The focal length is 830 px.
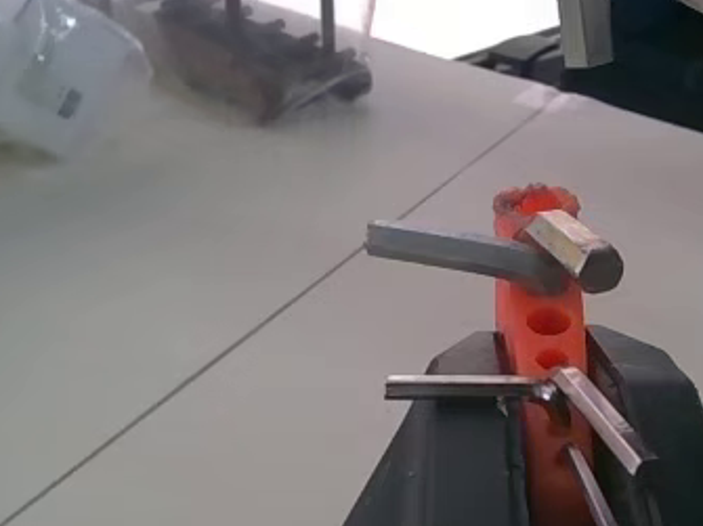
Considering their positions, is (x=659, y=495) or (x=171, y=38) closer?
(x=659, y=495)

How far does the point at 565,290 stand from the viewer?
87 mm

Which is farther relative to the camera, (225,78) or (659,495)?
(225,78)

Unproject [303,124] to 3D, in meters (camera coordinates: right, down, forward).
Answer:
(-0.030, -0.090, 0.551)

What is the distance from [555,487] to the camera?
0.240 feet

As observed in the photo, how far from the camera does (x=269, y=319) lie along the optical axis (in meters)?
0.365

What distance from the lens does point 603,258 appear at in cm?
7.9

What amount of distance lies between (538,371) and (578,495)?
0.014 meters

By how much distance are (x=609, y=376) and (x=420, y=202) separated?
15.75 inches

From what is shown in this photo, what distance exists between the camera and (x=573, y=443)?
0.245 ft

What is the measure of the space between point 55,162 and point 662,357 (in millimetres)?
433

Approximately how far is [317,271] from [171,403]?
0.111 m

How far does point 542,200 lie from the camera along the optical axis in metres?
0.088

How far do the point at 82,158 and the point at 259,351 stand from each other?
0.193 m

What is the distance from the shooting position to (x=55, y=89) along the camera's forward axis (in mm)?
446

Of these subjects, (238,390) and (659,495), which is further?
(238,390)

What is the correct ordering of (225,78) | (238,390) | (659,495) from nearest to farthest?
(659,495)
(238,390)
(225,78)

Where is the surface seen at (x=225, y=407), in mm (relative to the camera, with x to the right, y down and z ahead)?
(-46, 54, 315)

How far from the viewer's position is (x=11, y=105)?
0.432 meters

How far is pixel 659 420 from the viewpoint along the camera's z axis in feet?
0.230

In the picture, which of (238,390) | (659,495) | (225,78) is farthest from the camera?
(225,78)

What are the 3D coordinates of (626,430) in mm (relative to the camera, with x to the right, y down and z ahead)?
(24, 15, 69)

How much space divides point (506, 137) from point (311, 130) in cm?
13.7
